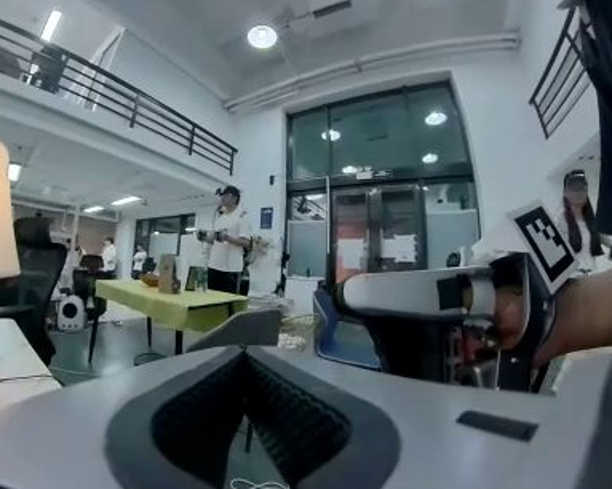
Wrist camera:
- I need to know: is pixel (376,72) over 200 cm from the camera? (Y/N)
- Y.
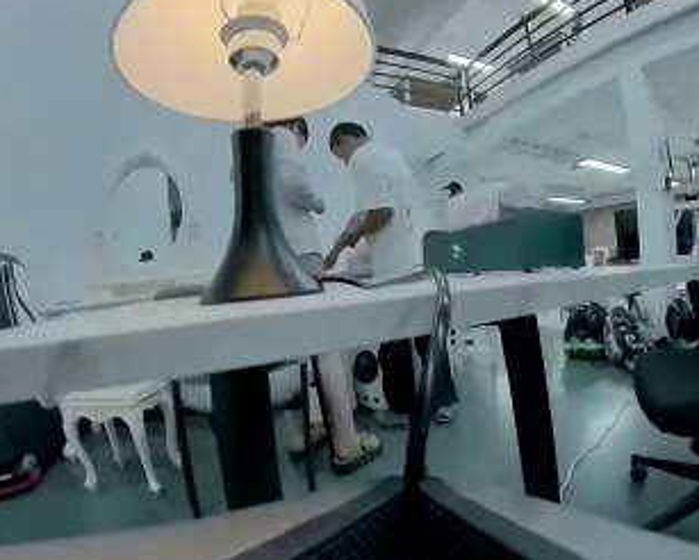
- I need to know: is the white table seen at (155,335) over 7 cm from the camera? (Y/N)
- Y.
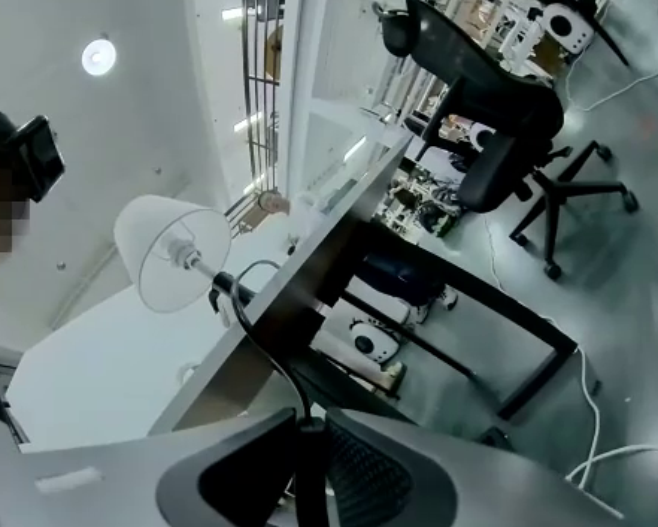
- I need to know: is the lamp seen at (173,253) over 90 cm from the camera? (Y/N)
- N.
